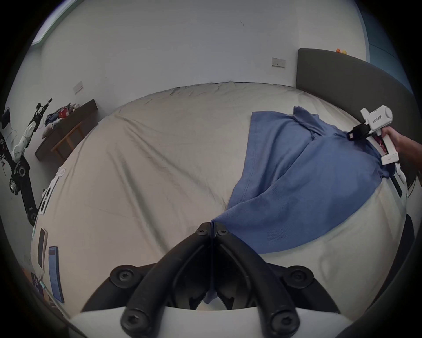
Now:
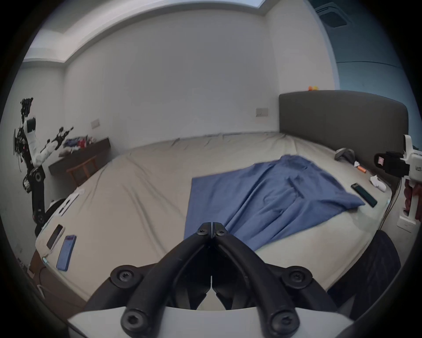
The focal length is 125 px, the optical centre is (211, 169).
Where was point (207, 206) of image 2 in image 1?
[259, 180]
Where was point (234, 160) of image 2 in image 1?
[264, 108]
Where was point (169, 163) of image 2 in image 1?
[172, 112]
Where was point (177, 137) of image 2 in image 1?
[176, 85]
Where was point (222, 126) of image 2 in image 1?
[232, 73]
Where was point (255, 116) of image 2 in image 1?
[271, 65]
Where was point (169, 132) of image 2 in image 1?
[166, 81]
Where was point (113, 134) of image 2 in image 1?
[99, 95]
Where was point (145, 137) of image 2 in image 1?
[137, 90]
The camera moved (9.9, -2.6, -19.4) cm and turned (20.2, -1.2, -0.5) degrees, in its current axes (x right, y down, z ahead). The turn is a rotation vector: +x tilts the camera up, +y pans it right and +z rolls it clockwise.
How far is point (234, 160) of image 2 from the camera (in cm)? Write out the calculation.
Match in image 1: (264, 108)
Lens distortion: too large to triangulate
Estimated depth ≈ 69.9 cm
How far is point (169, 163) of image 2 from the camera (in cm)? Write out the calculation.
Match in image 1: (172, 112)
Lens distortion: too large to triangulate
Estimated depth ≈ 74.2 cm
